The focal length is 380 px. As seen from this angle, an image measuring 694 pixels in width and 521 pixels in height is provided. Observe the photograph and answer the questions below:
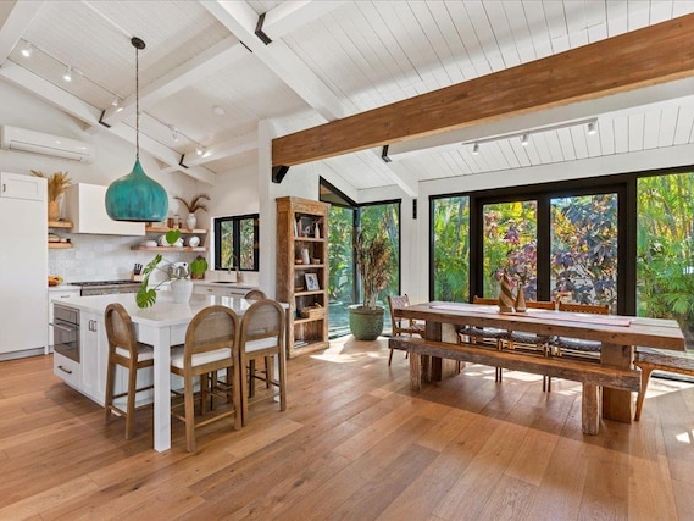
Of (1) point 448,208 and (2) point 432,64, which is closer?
(2) point 432,64

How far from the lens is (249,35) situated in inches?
126

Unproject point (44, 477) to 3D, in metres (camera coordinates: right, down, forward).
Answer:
(-1.70, 1.22, 2.16)

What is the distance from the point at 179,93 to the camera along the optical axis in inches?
188

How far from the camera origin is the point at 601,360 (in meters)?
2.96

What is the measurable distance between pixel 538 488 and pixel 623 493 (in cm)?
43

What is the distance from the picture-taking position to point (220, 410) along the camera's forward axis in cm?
312

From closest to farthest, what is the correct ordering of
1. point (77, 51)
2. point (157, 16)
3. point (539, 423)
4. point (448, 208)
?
point (539, 423), point (157, 16), point (77, 51), point (448, 208)

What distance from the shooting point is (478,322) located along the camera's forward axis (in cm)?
335

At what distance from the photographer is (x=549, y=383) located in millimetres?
3615

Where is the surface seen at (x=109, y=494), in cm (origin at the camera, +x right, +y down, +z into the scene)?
(-125, 123, 201)

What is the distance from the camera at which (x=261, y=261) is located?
5003 mm

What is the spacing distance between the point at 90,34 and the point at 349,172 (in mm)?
3549

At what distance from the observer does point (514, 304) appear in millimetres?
3685

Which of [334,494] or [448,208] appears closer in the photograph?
[334,494]

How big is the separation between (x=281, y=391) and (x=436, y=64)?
322 centimetres

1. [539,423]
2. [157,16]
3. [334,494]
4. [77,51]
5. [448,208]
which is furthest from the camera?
[448,208]

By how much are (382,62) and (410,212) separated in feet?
8.99

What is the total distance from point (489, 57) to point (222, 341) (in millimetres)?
3237

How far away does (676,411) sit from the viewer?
3.17 meters

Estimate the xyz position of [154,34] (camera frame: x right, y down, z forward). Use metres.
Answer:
(-1.90, -2.23, 3.79)

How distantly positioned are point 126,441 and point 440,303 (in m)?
3.21

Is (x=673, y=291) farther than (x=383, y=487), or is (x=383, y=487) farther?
(x=673, y=291)
